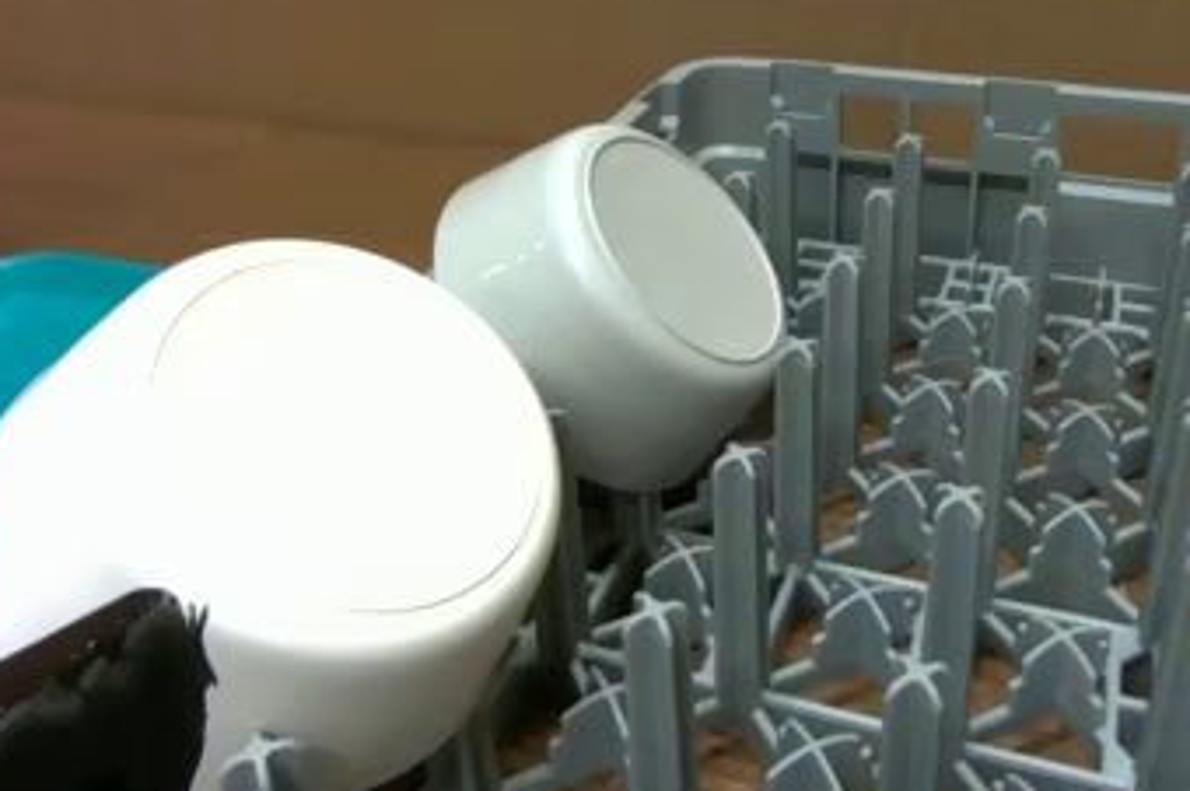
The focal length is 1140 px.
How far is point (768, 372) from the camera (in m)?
0.343
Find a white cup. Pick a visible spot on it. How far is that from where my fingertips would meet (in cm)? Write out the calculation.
Where the fingertips would meet: pixel (729, 653), depth ≈ 9.5 cm
White cup: pixel (271, 453), depth ≈ 21.5 cm
Forward = object depth − fingertip depth = 21.5 − 9.5 = 12.0 cm
Right of the fingertips ≈ -8.7 cm
Down from the fingertips ≈ 0.6 cm
Distance = √(forward² + right² + down²) = √(12.0² + (-8.7)² + 0.6²) = 14.8 cm
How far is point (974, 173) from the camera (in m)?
0.494
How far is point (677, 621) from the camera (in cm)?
22.4
